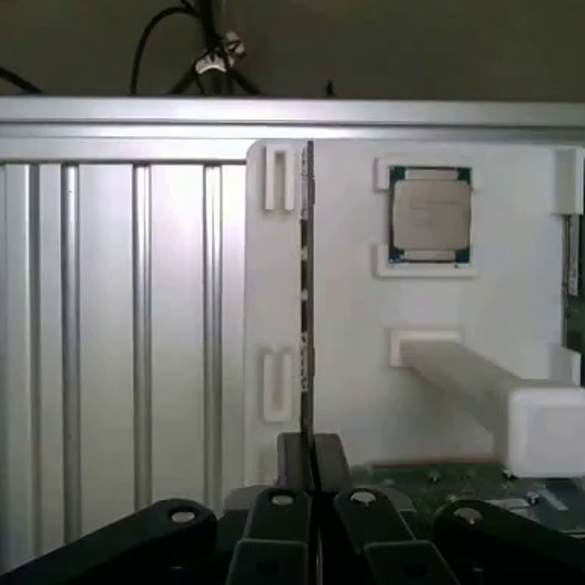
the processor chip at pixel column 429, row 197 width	4.3 cm
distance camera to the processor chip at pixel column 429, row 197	31.9 cm
